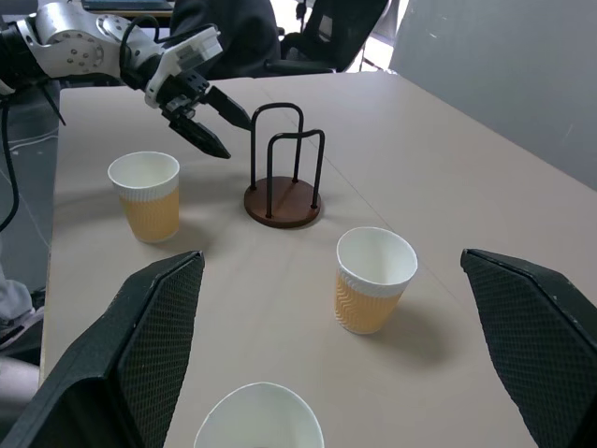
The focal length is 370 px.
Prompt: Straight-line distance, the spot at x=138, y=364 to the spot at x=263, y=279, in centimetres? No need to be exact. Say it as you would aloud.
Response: Thirty-four centimetres.

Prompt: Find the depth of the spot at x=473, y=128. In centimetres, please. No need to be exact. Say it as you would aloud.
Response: Seventy-nine centimetres.

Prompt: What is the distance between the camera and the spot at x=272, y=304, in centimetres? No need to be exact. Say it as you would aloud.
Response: Thirty-eight centimetres.

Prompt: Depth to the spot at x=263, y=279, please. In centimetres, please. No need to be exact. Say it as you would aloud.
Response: Forty centimetres.

